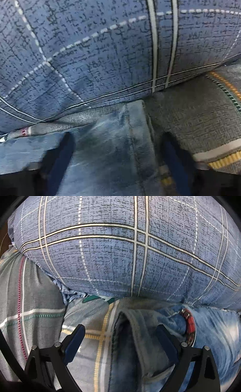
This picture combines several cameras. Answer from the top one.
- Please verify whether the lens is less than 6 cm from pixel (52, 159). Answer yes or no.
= no
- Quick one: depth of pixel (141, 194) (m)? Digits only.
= 0.100
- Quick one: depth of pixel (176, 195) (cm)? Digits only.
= 9.2
